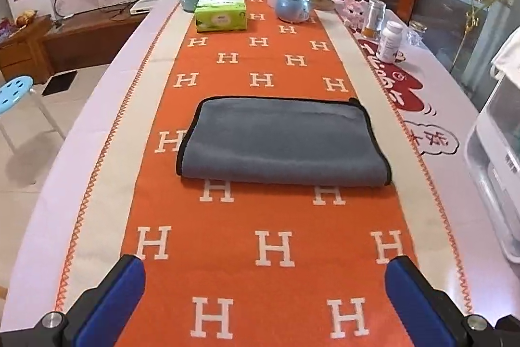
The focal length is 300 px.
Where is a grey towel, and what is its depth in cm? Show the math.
Pixel: (282, 140)
Edges: (181, 140), (378, 144)
Apparent size = √((378 - 181)² + (144 - 140)²) = 197 px
True size ≈ 30.0 cm
Depth = focal length × true size / apparent size = 300 × 30.0 / 197 = 45.7 cm
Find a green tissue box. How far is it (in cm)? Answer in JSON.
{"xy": [221, 15], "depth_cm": 67.2}
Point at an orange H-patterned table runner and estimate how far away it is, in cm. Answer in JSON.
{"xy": [264, 283], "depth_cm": 31.8}
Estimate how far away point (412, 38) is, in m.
0.75
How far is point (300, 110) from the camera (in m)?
0.49
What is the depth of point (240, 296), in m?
0.31
